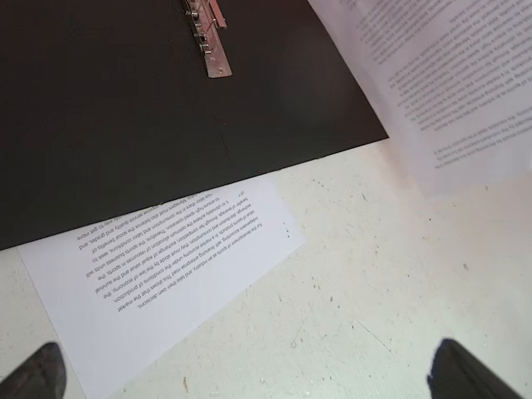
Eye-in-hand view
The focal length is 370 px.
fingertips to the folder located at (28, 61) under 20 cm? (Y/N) N
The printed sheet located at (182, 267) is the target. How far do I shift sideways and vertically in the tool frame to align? The sideways and vertical offset from the gripper's axis to the printed sheet located at (182, 267) is 4.8 cm to the left and 12.1 cm down.
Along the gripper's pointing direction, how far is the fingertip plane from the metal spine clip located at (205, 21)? The gripper's remaining advance to be level with the metal spine clip located at (205, 21) is 34.5 cm.
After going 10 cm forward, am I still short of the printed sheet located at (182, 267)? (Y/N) Y
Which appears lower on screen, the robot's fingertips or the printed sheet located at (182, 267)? In the image, the robot's fingertips appear lower than the printed sheet located at (182, 267).
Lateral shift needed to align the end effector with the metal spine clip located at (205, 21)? Compared with the fingertips, the metal spine clip located at (205, 21) sits off to the side by 3.7 cm to the left.
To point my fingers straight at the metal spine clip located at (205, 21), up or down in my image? To point right at the metal spine clip located at (205, 21), the image-frame shift for the gripper is up.
